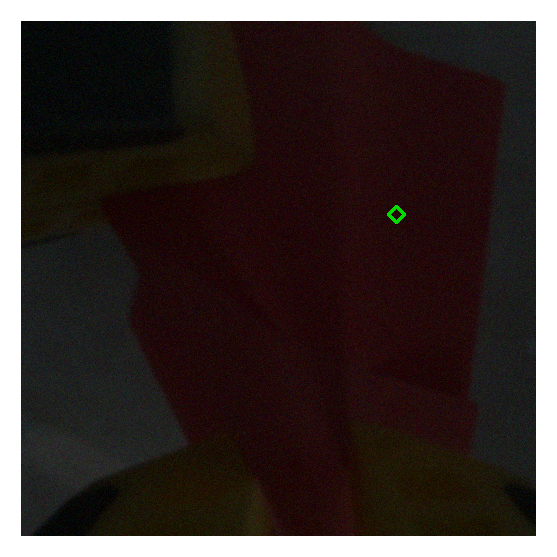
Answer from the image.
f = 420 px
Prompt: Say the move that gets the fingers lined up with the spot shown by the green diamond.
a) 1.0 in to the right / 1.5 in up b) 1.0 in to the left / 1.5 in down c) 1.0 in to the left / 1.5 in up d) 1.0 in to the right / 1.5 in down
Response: a)

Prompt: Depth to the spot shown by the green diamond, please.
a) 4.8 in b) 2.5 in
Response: a)

